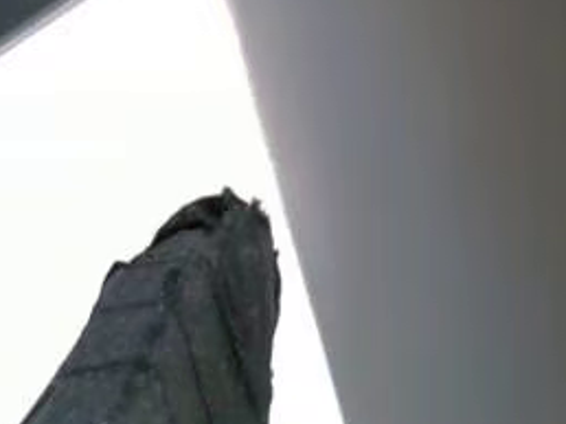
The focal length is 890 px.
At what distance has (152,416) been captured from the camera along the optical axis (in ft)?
0.237

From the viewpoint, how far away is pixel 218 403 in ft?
0.269

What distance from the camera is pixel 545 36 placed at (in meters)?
0.052

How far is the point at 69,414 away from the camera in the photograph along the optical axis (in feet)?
0.234

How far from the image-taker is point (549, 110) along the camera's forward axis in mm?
54

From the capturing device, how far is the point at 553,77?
5.3 centimetres
